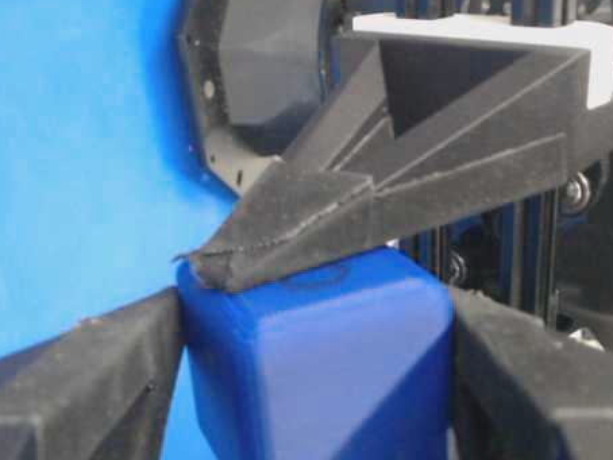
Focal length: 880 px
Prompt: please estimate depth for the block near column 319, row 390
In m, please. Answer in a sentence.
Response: From the viewpoint of this photo, the block near column 319, row 390 is 0.128 meters away.

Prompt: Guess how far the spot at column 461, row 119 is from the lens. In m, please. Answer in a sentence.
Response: From the viewpoint of this photo, the spot at column 461, row 119 is 0.164 meters away.

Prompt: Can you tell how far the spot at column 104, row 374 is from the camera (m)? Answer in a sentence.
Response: The range from the camera to the spot at column 104, row 374 is 0.110 meters.

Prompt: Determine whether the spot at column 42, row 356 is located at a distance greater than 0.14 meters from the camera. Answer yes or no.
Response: No

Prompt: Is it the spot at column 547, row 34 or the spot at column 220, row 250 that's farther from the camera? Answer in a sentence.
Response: Of the spot at column 547, row 34 and the spot at column 220, row 250, the one with the larger depth is the spot at column 547, row 34.

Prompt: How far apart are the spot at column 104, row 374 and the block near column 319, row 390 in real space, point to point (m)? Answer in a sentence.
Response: Between the spot at column 104, row 374 and the block near column 319, row 390, the distance is 0.033 meters.

